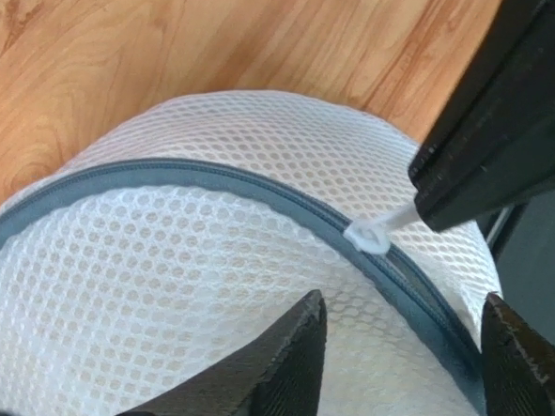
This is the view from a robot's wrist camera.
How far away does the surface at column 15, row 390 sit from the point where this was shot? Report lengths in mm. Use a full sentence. Seen from the camera, the surface at column 15, row 390 lies at a depth of 168 millimeters.
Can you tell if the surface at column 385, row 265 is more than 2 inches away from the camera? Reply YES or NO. YES
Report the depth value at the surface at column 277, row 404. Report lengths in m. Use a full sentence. In this image, the depth of the surface at column 277, row 404 is roughly 0.096 meters.
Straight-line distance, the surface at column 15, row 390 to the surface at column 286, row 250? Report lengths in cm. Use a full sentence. The segment joining the surface at column 15, row 390 and the surface at column 286, row 250 has a length of 8.0 centimeters.
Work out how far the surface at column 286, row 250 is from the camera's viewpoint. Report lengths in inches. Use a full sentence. The camera is separated from the surface at column 286, row 250 by 5.7 inches.
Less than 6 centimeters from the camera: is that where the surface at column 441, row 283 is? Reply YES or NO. NO
